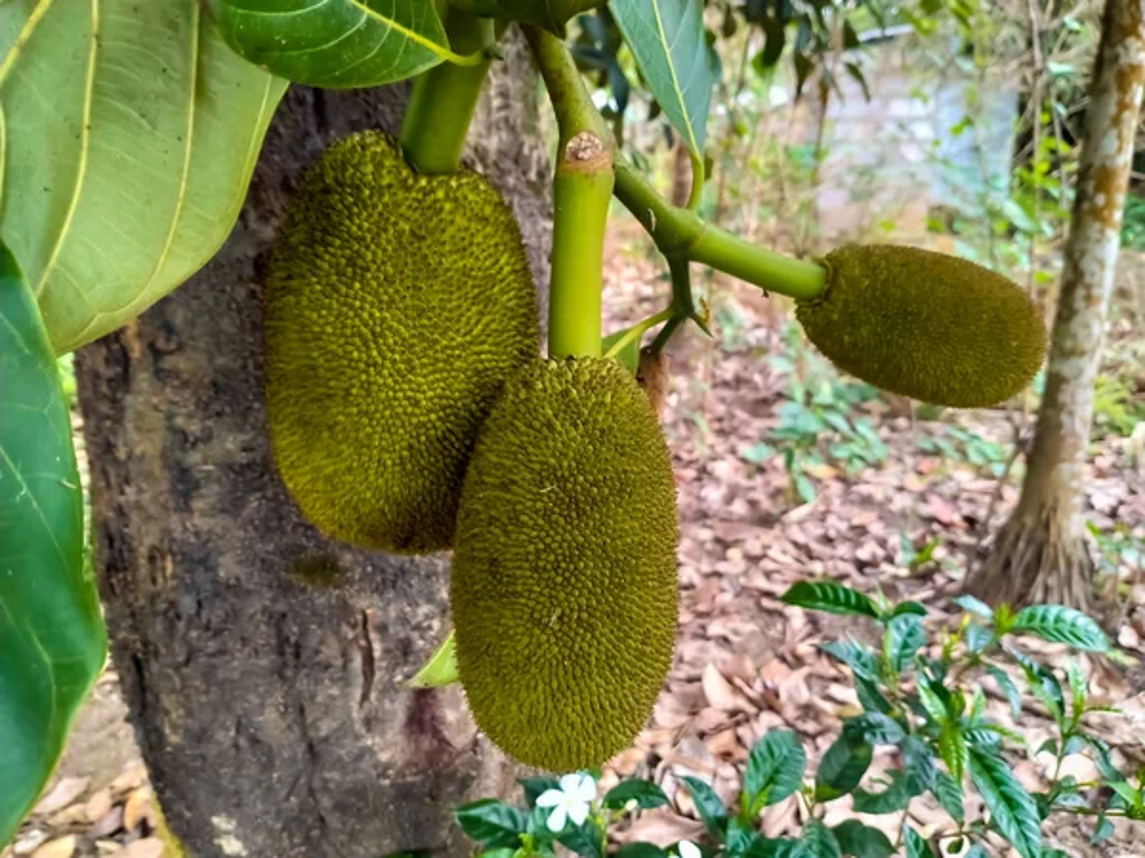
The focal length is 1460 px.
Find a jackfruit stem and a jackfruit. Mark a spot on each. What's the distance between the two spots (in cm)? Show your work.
Jackfruit stem: pixel (575, 203), depth: about 92.6 cm
Jackfruit: pixel (392, 342), depth: about 92.5 cm
Difference in the image plane: about 14.6 cm
Depth difference = 92.6 - 92.5 = 0.1 cm
Straight-line distance = sqrt(difference in the image plane^2 + depth difference^2) = sqrt(14.6^2 + 0.1^2) = 14.6 cm
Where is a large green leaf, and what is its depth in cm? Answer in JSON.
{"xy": [1061, 626], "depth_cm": 134.8}
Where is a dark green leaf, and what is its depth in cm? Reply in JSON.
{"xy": [829, 599], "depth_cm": 135.1}
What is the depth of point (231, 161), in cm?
86.4
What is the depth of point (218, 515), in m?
1.084
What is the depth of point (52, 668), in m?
0.732
